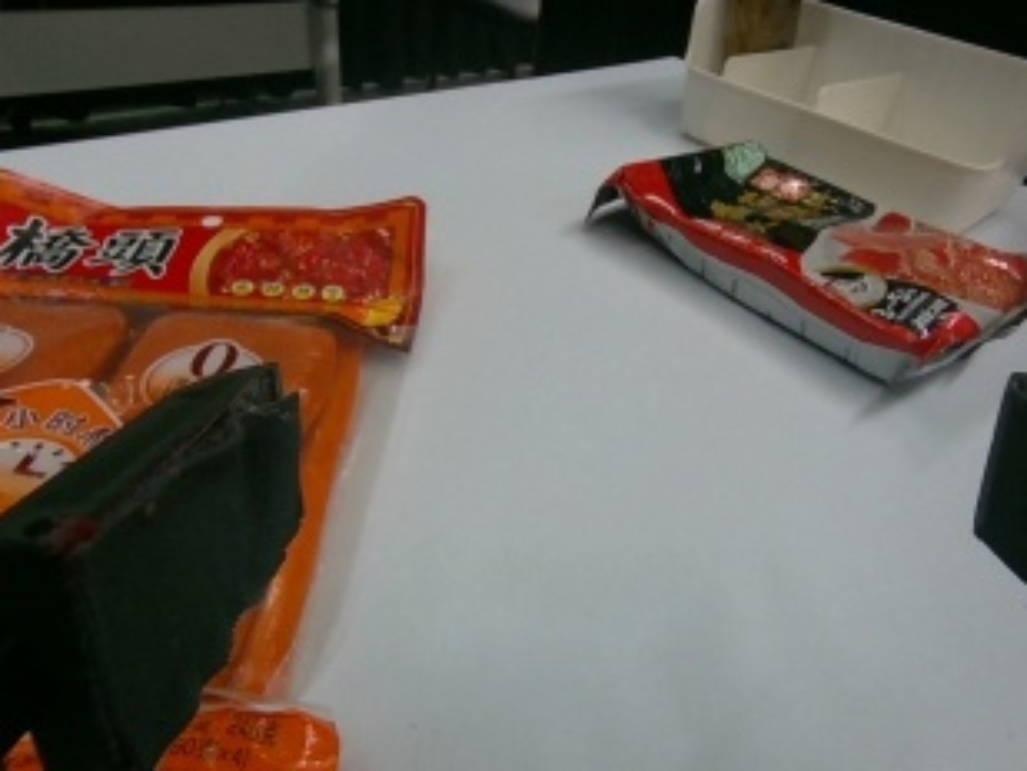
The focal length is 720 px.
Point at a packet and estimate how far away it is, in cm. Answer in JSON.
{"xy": [879, 284], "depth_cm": 31.2}
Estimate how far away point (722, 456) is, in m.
0.255
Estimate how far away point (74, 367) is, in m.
0.214
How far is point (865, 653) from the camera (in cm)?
19.7
